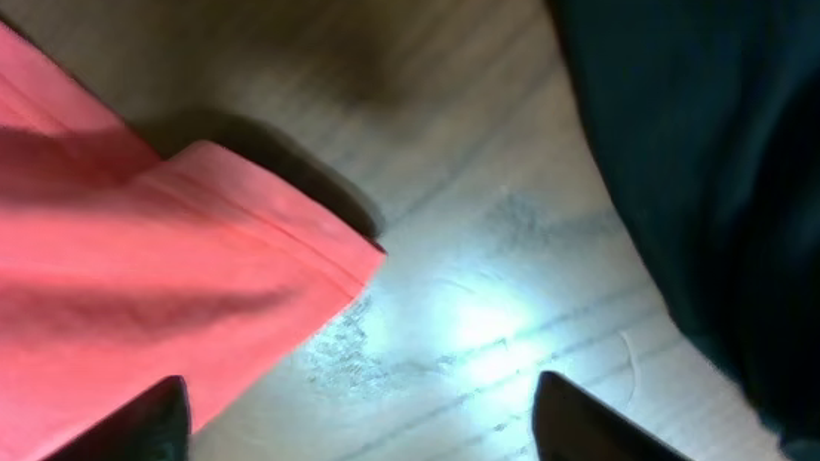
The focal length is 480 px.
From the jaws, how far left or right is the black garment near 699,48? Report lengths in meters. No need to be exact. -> right: 0.08 meters
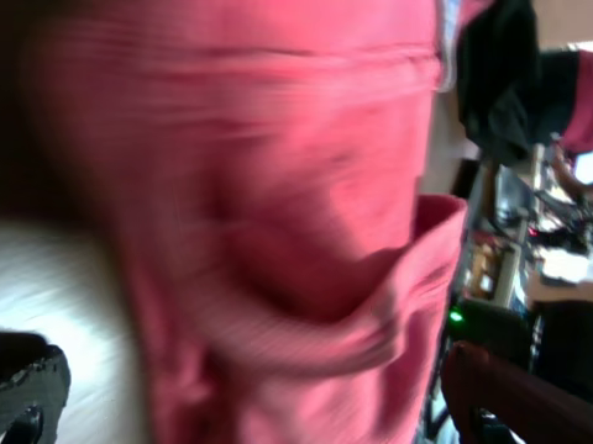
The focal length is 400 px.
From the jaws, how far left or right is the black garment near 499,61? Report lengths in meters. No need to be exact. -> right: 0.22 meters
